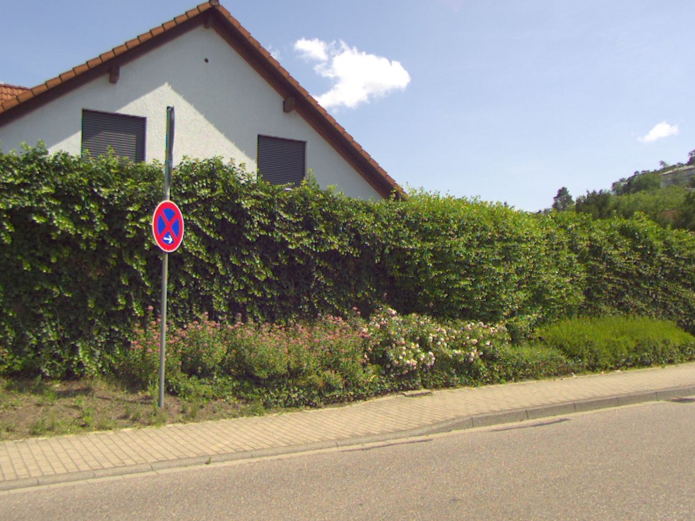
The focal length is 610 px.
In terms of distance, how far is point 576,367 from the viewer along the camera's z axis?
11.6m

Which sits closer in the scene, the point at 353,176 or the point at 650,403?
the point at 650,403

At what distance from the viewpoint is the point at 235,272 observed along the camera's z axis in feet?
30.2

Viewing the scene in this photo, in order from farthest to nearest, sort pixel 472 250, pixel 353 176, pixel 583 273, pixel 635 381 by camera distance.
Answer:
pixel 353 176, pixel 583 273, pixel 472 250, pixel 635 381

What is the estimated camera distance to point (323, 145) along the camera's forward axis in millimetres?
16363

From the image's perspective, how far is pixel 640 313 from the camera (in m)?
15.5

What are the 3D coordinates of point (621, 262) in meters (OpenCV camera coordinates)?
(6.28, 0.04, 15.02)

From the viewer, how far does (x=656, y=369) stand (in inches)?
480

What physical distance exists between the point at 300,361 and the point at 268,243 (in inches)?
82.6

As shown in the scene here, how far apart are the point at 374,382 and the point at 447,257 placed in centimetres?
316

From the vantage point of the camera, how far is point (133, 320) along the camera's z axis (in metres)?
8.24

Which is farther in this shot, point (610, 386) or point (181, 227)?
point (610, 386)

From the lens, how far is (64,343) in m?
7.74

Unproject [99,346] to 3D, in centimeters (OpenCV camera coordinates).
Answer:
(-337, 111, 799)

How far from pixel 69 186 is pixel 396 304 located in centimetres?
583

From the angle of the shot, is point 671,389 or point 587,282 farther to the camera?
point 587,282

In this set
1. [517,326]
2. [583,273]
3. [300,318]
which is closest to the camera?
[300,318]

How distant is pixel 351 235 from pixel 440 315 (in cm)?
225

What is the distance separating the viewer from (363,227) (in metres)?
10.3

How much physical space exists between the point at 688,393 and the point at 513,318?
10.0ft

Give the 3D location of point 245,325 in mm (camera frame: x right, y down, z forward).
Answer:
(-1477, 895, 8735)

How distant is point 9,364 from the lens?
23.8 feet

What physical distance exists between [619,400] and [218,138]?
10100 mm
